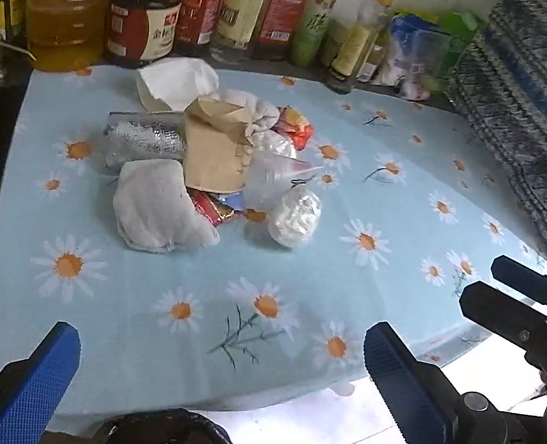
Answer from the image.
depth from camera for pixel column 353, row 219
~40.7 centimeters
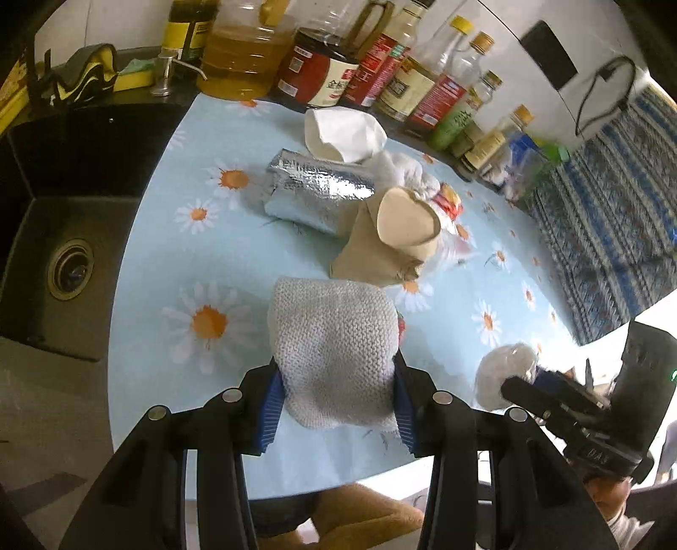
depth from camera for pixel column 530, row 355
~15.2 centimeters
